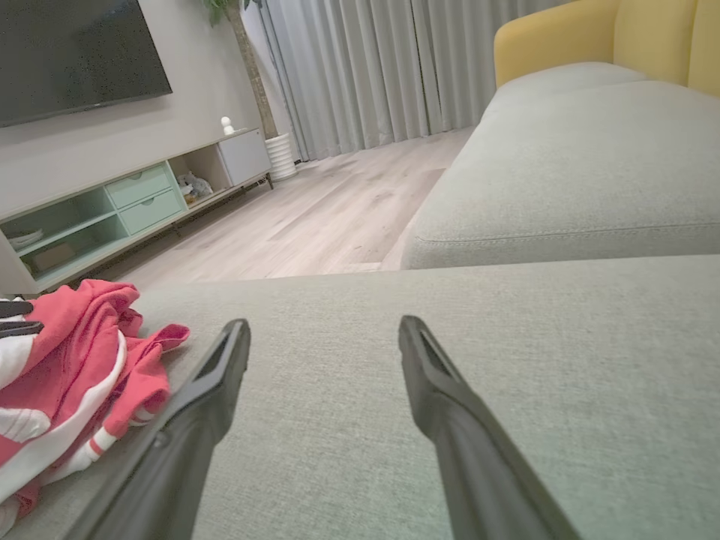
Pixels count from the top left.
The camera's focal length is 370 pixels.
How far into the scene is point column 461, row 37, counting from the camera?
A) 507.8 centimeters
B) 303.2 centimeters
B
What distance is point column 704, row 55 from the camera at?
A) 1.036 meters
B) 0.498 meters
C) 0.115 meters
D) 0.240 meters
A
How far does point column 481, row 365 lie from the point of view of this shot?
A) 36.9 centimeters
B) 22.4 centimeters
B
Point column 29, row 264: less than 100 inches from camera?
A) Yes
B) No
A
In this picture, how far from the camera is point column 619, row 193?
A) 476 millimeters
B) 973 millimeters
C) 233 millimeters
A
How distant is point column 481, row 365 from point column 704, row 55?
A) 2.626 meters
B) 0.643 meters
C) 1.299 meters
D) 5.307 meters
C
